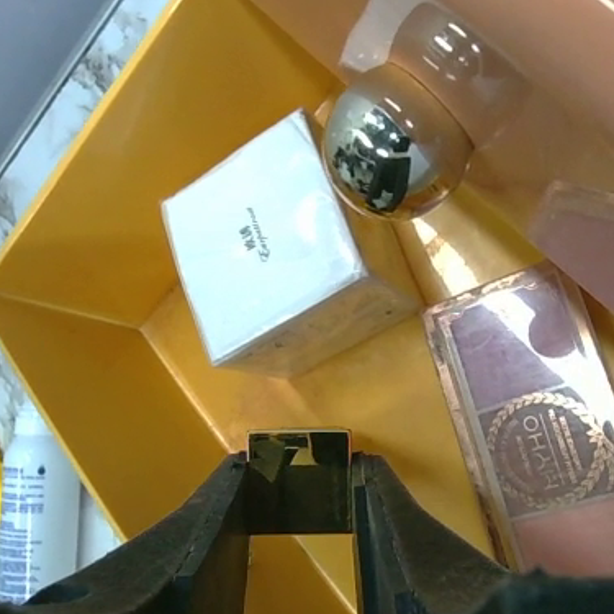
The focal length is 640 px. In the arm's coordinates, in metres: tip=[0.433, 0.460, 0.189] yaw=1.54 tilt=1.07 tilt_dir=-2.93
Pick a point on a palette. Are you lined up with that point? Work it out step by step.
Palette: pixel (549, 454)
Going straight down, the gripper lands at: (312, 468)
Gap right in the image: about 0.046 m
Gap up in the image: about 0.003 m
Image right, in the arm's axes = (cos(yaw), sin(yaw)) = (cos(1.54), sin(1.54)) = (0.031, 1.000)
Image up, in the arm's axes = (-sin(yaw), cos(yaw)) = (-1.000, 0.031)
Move = gap right * image right + gap up * image up = 0.046 * (0.031, 1.000) + 0.003 * (-1.000, 0.031) = (-0.002, 0.046) m
New position = tip + move = (0.433, 0.460) + (-0.002, 0.046) = (0.431, 0.506) m
Distance to move = sqrt((-0.002)^2 + 0.046^2) = 0.046 m
Lined up (within 0.02 m)? 0.046 >= 0.02, so no
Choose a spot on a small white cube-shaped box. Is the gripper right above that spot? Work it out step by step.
Small white cube-shaped box: pixel (293, 277)
Going straight down, the gripper lands at: (312, 468)
Gap right in the image: about -0.014 m
Gap up in the image: about 0.053 m
Image right, in the arm's axes = (cos(yaw), sin(yaw)) = (cos(1.54), sin(1.54)) = (0.031, 1.000)
Image up, in the arm's axes = (-sin(yaw), cos(yaw)) = (-1.000, 0.031)
Move = gap right * image right + gap up * image up = -0.014 * (0.031, 1.000) + 0.053 * (-1.000, 0.031) = (-0.053, -0.012) m
New position = tip + move = (0.433, 0.460) + (-0.053, -0.012) = (0.380, 0.448) m
Distance to move = sqrt((-0.053)^2 + (-0.012)^2) = 0.054 m
Lined up (within 0.02 m)? 0.054 >= 0.02, so no
